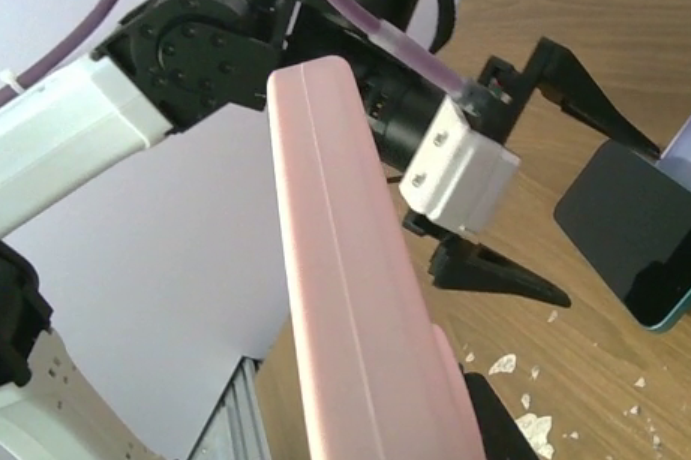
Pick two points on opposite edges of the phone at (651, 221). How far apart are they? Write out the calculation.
Real size ≈ 6.8 cm
Edges: (605, 281), (679, 185)
Size in the image = √((679 - 605)² + (281 - 185)²) = 121 px
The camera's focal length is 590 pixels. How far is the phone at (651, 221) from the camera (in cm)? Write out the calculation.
Distance = focal length × real size / size in the image = 590 × 6.8 / 121 = 33.2 cm
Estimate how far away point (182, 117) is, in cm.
30.5
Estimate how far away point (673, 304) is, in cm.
29.3
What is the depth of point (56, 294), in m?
0.735
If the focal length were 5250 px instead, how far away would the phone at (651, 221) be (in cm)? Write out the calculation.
Distance = focal length × real size / size in the image = 5250 × 6.8 / 121 = 295.0 cm
